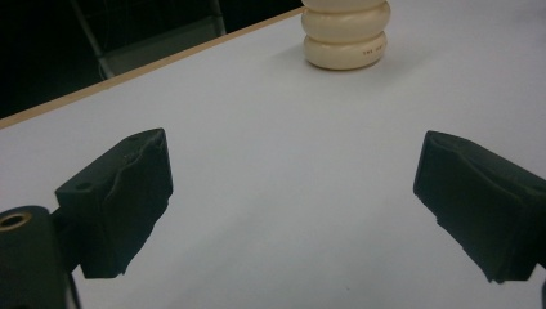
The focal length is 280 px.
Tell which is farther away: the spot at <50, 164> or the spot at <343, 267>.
the spot at <50, 164>
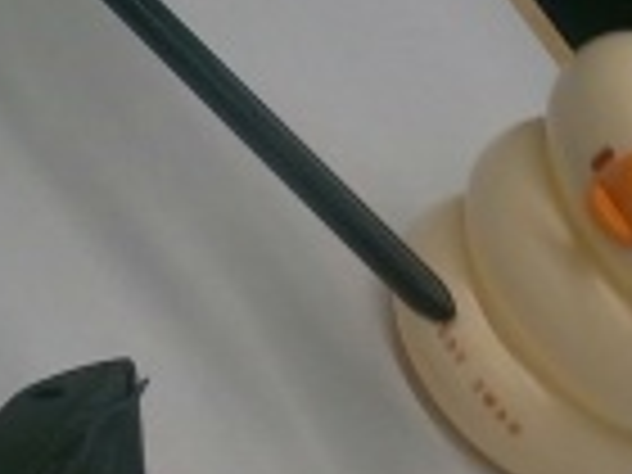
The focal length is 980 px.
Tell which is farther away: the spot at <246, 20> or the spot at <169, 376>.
the spot at <246, 20>
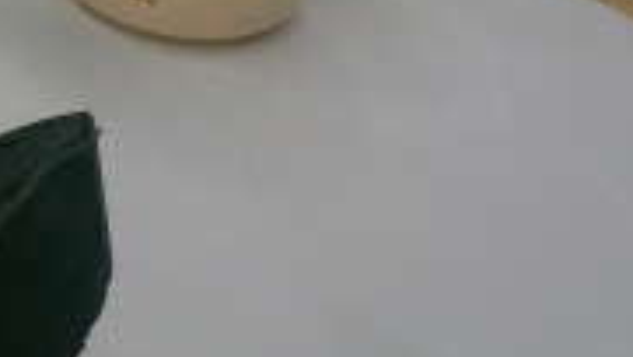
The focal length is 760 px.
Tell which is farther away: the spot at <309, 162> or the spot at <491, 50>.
the spot at <491, 50>
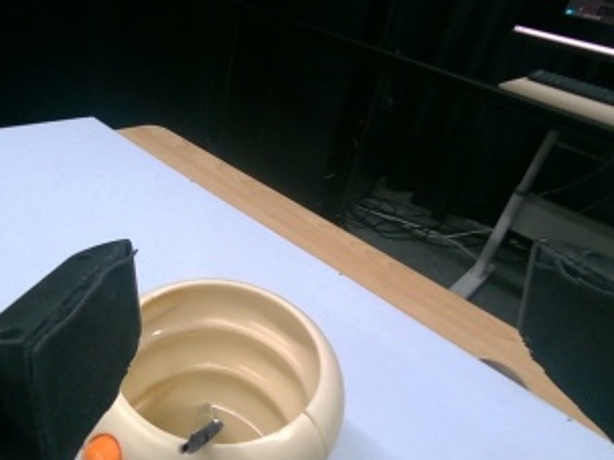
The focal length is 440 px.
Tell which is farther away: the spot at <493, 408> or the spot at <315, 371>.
the spot at <493, 408>
